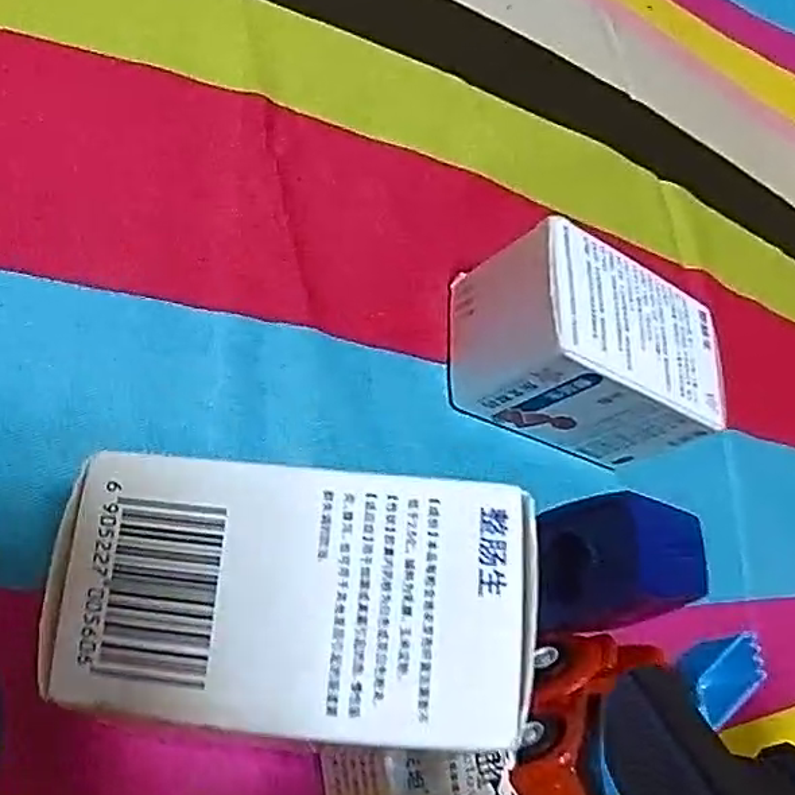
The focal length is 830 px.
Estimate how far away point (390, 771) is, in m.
0.14
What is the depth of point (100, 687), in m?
0.11
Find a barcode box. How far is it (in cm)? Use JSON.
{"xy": [271, 600], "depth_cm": 11.4}
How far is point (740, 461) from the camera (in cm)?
27.9
